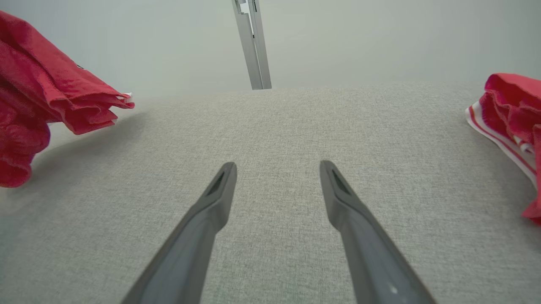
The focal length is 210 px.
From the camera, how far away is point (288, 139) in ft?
0.810

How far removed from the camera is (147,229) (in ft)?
0.606

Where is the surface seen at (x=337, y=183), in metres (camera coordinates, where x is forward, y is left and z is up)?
(0.091, -0.029, -0.014)

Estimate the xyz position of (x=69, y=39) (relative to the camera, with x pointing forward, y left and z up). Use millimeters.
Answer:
(758, 772, 427)

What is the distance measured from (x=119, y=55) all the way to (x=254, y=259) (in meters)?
0.932

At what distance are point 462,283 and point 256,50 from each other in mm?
679

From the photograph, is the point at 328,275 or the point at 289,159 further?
the point at 289,159

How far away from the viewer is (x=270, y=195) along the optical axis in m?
0.189

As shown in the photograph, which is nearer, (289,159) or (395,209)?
(395,209)

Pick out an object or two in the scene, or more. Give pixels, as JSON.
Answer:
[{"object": "hanging garment", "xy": [33, 93]}]

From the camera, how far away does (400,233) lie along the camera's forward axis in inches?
5.80

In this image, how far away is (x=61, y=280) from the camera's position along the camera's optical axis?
0.540ft

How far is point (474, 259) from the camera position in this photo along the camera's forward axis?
12.8 cm

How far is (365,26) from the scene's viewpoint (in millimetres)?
544

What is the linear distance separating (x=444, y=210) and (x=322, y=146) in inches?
4.53

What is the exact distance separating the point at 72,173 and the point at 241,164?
0.239 m

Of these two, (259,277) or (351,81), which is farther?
(351,81)

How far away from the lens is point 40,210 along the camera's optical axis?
0.228 meters
